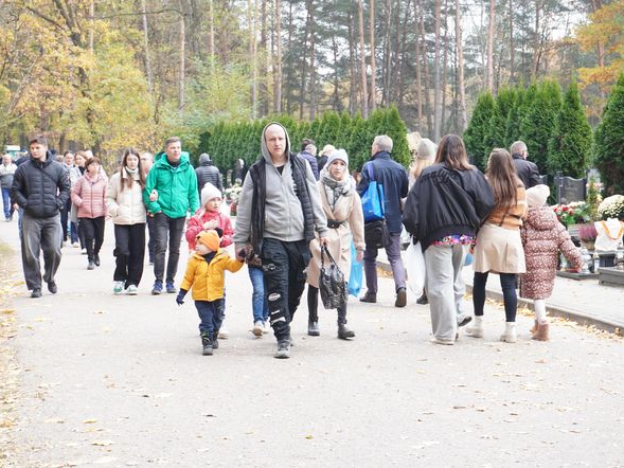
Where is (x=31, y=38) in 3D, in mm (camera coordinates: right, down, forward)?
(-6247, -4349, 22725)

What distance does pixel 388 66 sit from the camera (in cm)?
6229

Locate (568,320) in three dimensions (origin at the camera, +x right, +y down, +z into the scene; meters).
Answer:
(2.79, 0.94, 11.12)

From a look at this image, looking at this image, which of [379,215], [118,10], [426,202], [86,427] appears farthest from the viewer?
[118,10]

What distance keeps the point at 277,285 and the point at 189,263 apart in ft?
2.83

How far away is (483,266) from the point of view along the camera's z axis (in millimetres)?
9581

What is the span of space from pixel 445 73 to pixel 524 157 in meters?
44.4

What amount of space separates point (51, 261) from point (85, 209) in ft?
13.7

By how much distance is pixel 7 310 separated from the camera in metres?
11.8

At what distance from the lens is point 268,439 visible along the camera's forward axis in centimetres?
601

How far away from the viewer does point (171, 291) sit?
1353cm

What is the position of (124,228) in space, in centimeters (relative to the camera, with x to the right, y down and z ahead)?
(-246, -8, 1342)

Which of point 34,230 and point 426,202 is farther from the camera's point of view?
point 34,230

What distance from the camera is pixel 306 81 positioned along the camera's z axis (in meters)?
69.1

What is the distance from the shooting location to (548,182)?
20492mm

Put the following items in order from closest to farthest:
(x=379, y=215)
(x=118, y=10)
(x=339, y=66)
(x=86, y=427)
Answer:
(x=86, y=427)
(x=379, y=215)
(x=118, y=10)
(x=339, y=66)

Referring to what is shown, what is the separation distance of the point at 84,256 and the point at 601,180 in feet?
33.2

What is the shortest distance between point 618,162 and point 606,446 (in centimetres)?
1420

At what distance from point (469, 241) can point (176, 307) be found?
407 centimetres

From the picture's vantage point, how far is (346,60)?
219 feet

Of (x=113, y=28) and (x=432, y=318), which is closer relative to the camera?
(x=432, y=318)

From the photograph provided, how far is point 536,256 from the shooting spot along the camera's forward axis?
9.77 metres

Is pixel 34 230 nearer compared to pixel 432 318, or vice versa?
pixel 432 318
